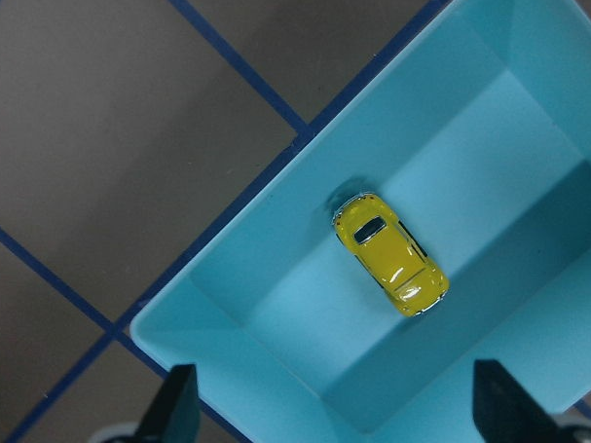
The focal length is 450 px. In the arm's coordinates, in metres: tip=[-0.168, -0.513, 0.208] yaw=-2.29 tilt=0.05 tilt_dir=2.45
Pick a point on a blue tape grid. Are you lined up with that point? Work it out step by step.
Blue tape grid: pixel (307, 130)
Where the gripper would land: (313, 239)
Offset right in the image ≈ -0.003 m
Offset up in the image ≈ 0.087 m
Image right, in the arm's axes = (cos(yaw), sin(yaw)) = (cos(-2.29), sin(-2.29)) = (-0.659, -0.752)
Image up, in the arm's axes = (-sin(yaw), cos(yaw)) = (0.752, -0.659)
Move = offset right × image right + offset up × image up = -0.003 × (-0.659, -0.752) + 0.087 × (0.752, -0.659) = (0.067, -0.055) m
Target = tip + move = (-0.168, -0.513) + (0.067, -0.055) = (-0.101, -0.568) m
Distance to move = √(0.067² + (-0.055)²) = 0.087 m
Lined up (within 0.02 m)? 0.087 ≥ 0.02, so no
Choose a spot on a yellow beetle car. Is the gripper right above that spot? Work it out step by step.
Yellow beetle car: pixel (367, 226)
Where the gripper would land: (313, 239)
Offset right in the image ≈ 0.039 m
Offset up in the image ≈ 0.017 m
Image right, in the arm's axes = (cos(yaw), sin(yaw)) = (cos(-2.29), sin(-2.29)) = (-0.659, -0.752)
Image up, in the arm's axes = (-sin(yaw), cos(yaw)) = (0.752, -0.659)
Move = offset right × image right + offset up × image up = 0.039 × (-0.659, -0.752) + 0.017 × (0.752, -0.659) = (-0.013, -0.041) m
Target = tip + move = (-0.168, -0.513) + (-0.013, -0.041) = (-0.181, -0.554) m
Distance to move = √((-0.013)² + (-0.041)²) = 0.043 m
Lined up (within 0.02 m)? 0.043 ≥ 0.02, so no
